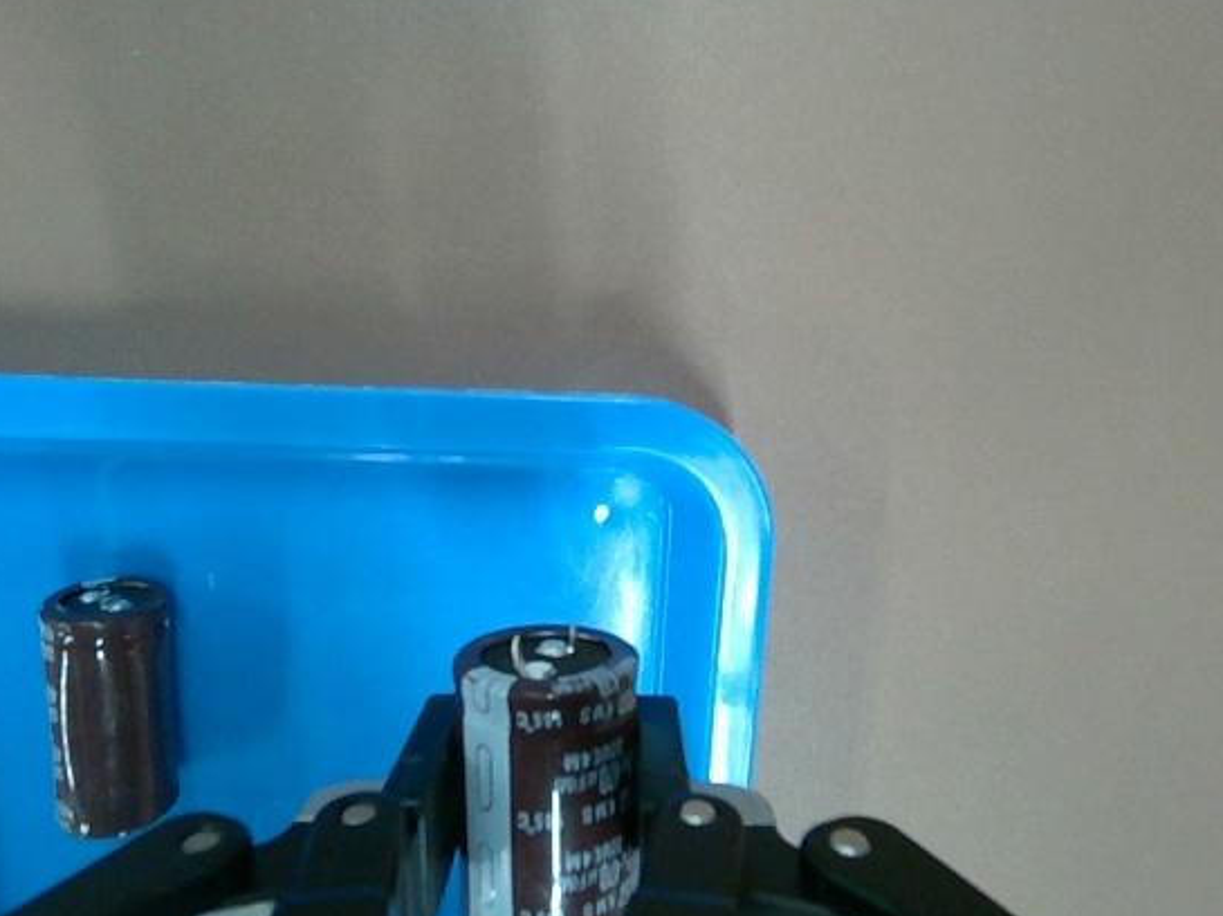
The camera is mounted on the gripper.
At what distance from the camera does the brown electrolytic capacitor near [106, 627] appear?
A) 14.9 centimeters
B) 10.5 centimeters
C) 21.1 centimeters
C)
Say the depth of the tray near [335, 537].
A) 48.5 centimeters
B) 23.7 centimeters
B)
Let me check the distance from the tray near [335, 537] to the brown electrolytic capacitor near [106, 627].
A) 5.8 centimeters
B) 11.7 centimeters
A)
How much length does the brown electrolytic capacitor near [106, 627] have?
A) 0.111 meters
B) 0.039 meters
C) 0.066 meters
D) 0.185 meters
C)
